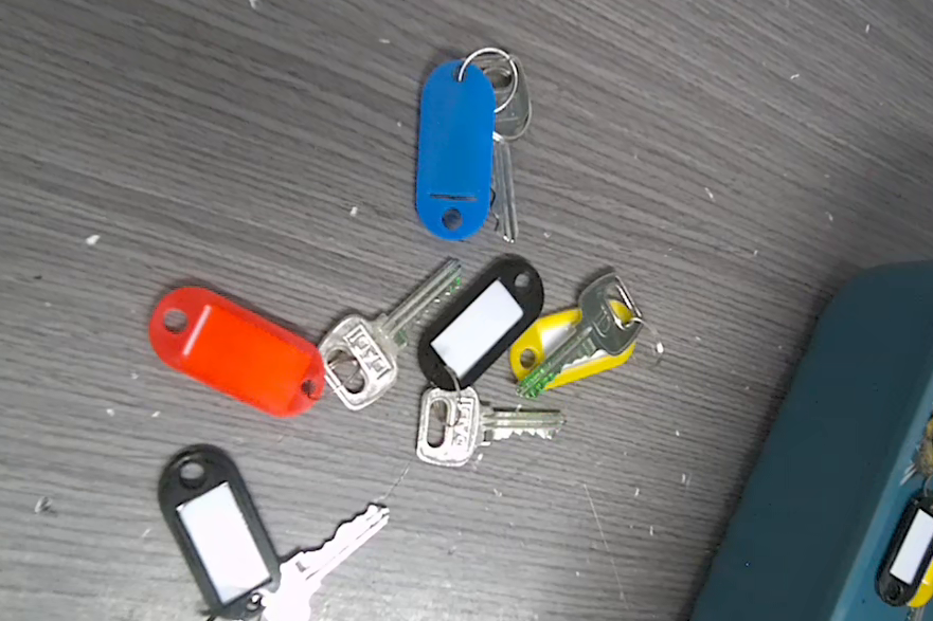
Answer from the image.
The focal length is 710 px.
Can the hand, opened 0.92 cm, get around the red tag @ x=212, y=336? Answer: No.
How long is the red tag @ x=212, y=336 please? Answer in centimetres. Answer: I'd say 4.9 cm.
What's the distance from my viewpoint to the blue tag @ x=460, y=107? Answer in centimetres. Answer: The blue tag @ x=460, y=107 sits about 21.0 cm away.
